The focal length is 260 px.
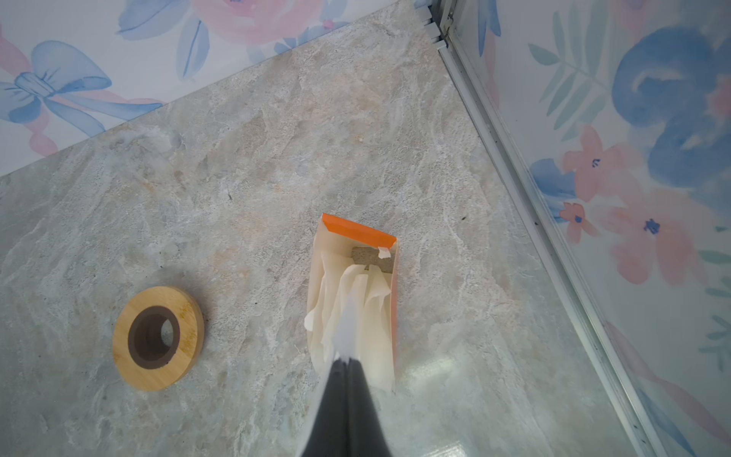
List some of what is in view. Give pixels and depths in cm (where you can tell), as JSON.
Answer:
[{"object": "orange filter box", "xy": [358, 230]}, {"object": "dark insert", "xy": [157, 338], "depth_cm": 29.9}]

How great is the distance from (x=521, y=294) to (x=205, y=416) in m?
0.364

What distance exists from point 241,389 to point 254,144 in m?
0.273

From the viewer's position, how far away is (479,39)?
342 mm

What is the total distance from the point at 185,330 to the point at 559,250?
0.444 metres

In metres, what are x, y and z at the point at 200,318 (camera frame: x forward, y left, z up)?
(0.284, 0.160, -0.093)

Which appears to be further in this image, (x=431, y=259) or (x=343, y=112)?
(x=343, y=112)

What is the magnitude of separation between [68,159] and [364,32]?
1.462ft

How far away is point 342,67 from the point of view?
1.112 feet

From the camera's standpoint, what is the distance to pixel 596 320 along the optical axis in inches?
11.05

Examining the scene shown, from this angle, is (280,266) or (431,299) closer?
(431,299)

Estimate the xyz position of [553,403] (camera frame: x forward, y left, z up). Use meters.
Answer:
(0.249, -0.202, -0.160)

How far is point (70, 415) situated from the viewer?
299 millimetres

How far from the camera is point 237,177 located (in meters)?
0.328

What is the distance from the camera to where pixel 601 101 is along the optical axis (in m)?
0.224

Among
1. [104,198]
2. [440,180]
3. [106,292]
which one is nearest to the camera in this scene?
[440,180]

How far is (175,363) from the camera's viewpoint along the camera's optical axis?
10.61 inches

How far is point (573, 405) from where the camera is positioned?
24.7cm
